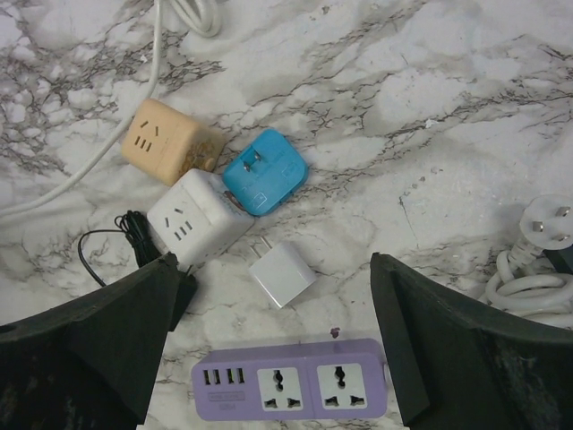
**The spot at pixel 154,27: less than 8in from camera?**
No.

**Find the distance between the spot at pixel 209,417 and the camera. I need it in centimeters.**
29.2cm.

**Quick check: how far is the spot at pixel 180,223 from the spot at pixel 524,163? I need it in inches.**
10.4in.

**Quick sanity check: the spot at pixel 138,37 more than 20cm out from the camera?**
Yes.

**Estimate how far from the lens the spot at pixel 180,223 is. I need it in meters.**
0.270m.

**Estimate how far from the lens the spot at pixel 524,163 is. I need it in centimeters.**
25.9cm.

